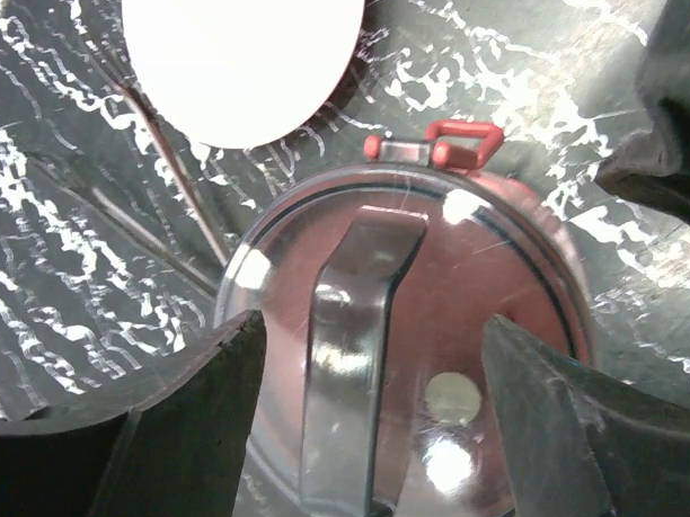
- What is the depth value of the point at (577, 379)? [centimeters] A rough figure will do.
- 9 centimeters
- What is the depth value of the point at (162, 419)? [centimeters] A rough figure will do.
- 9 centimeters
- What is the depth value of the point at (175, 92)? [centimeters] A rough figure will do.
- 38 centimeters
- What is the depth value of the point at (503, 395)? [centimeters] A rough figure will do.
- 13 centimeters
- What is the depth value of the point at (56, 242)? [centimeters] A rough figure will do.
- 50 centimeters
